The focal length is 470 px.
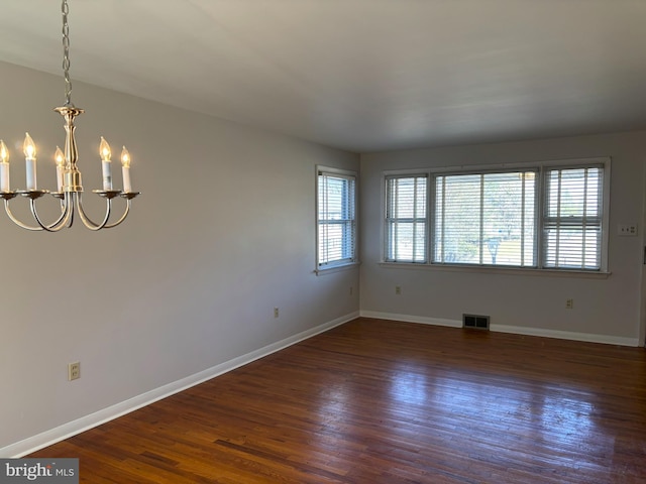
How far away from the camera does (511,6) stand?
6.47 ft

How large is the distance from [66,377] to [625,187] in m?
5.49

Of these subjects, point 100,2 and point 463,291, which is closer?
point 100,2

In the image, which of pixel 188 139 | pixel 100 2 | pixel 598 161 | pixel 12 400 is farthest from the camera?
pixel 598 161

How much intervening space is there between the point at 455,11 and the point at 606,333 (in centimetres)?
456

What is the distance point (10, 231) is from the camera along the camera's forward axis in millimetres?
2721

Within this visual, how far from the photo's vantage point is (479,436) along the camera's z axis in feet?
9.82

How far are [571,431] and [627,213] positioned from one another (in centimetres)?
301

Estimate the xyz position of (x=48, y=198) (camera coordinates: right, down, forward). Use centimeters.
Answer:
(-170, -27, 292)

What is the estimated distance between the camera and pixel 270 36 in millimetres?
2291

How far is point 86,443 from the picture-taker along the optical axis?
2.93 m

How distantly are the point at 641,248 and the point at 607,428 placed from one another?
2.70 m

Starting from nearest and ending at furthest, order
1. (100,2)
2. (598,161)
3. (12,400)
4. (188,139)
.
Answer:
1. (100,2)
2. (12,400)
3. (188,139)
4. (598,161)

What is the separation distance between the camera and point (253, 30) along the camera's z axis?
222 centimetres

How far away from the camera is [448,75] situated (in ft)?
9.52

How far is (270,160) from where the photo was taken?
4.83 metres

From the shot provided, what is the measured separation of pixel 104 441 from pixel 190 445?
1.83 ft

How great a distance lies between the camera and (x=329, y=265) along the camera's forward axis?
5.94m

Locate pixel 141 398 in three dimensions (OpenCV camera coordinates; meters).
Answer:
(-1.36, 1.18, 3.53)

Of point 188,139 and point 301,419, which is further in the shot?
point 188,139

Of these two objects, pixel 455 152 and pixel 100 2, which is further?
pixel 455 152

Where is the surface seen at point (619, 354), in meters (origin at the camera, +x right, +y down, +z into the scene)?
(3.00, 1.14, 4.77)

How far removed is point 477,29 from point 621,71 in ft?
4.12
